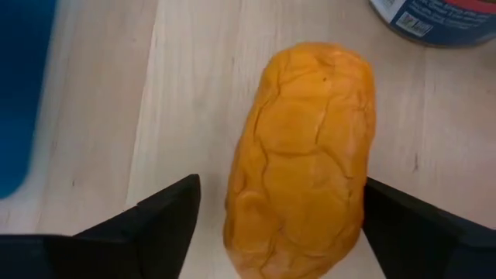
how to center the jaws on the tuna can at <438, 19>? left or right, up or down, how much
Use metres. Roughly is fine. Number only. Count right and up as positive.
+0.07, +0.07
camera to the tuna can at <438, 19> distance pls
Use metres. Roughly is fine. Number only.
0.10
